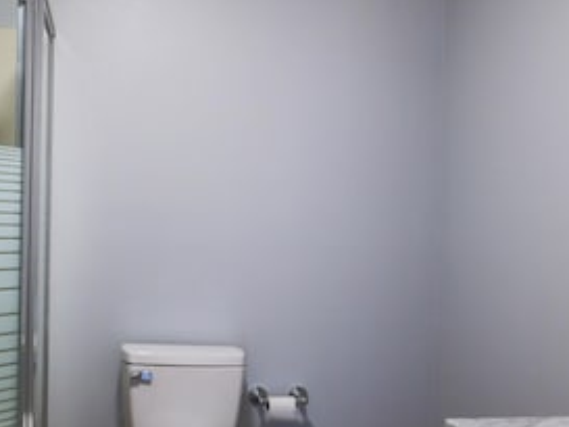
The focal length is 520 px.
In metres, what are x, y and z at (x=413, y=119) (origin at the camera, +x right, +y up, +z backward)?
(0.44, 0.34, -2.19)

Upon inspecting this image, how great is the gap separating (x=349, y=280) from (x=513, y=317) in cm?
52

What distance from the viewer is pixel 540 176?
5.81ft

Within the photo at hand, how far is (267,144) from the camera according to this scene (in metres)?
2.01

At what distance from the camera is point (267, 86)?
2.02 meters

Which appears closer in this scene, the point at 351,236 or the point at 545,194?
the point at 545,194

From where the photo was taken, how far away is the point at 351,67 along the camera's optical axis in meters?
2.12

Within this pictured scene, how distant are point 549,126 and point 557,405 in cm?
78

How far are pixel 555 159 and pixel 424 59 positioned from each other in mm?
688

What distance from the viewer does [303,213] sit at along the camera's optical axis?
2042 millimetres

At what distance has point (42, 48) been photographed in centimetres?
156

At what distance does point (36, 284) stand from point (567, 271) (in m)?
1.49

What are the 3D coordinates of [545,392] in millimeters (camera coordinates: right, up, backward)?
(699, -520, -1732)

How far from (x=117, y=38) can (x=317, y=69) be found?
0.75 meters

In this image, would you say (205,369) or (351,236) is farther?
(351,236)

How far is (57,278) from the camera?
5.75 ft

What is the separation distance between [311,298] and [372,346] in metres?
0.30

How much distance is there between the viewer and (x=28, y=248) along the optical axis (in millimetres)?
1416

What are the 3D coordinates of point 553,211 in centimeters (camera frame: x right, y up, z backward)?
(70, 0, -172)

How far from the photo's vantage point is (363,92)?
6.99ft
